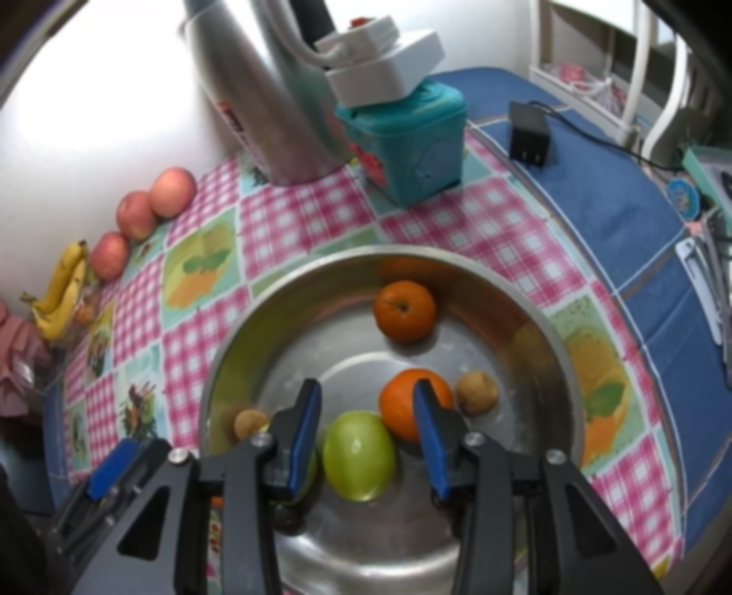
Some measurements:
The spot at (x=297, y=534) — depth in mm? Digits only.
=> 145
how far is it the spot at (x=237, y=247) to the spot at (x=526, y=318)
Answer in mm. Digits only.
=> 253
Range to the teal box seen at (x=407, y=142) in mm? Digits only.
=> 156
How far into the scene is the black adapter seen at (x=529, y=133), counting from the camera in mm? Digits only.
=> 179
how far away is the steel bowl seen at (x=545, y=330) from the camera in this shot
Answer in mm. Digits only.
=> 130
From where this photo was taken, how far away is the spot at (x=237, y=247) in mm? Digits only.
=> 251
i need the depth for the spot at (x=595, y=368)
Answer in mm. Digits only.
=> 140
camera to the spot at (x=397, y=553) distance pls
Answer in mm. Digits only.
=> 131
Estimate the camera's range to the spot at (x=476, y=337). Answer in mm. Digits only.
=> 165
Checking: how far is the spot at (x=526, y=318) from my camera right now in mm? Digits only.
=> 136
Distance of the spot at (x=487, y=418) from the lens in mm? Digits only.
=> 150
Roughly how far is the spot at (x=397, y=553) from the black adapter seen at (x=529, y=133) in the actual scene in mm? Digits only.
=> 341
